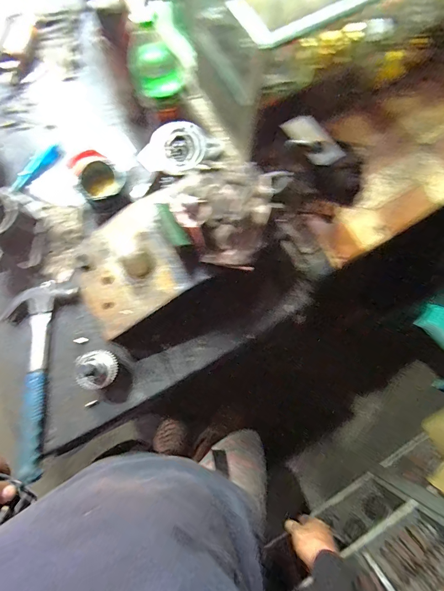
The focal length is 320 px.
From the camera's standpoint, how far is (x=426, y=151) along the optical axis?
0.700 meters

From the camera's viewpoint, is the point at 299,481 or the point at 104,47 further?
the point at 299,481

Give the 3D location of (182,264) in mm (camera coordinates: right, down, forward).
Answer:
(-63, -50, 510)

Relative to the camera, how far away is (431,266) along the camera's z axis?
1.255 meters

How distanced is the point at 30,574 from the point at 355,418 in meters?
1.326

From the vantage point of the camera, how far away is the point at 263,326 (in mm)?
620

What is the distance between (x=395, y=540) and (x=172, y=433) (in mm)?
807

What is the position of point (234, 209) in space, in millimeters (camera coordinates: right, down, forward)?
(19, -129, 483)

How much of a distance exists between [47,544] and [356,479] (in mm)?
1237

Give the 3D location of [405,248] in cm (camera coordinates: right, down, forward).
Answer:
(75.6, -19.5, 132.4)

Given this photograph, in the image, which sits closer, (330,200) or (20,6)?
(330,200)

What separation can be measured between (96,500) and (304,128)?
0.525 metres

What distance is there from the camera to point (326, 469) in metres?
1.271

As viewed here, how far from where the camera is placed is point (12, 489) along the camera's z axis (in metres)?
0.400

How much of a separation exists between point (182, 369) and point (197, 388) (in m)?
0.834

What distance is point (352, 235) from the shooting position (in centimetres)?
65.7

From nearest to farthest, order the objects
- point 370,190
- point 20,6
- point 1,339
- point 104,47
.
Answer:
point 104,47, point 370,190, point 20,6, point 1,339

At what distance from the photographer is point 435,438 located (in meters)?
1.112

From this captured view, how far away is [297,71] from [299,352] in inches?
45.52

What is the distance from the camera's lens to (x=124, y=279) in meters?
0.526

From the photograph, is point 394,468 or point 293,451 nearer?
point 394,468

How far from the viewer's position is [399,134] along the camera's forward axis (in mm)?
703

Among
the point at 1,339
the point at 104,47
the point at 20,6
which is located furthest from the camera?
the point at 1,339
